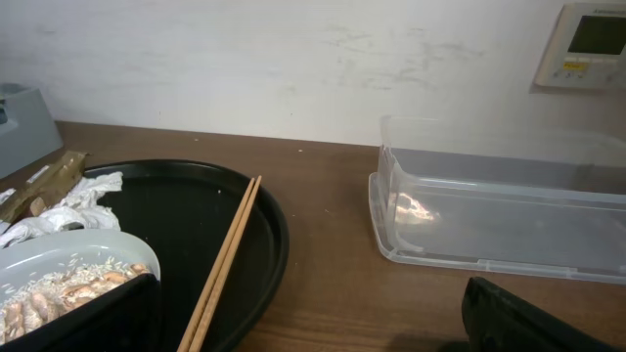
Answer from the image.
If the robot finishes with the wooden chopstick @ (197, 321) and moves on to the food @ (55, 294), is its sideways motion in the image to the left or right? left
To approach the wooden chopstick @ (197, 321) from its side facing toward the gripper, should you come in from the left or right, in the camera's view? right
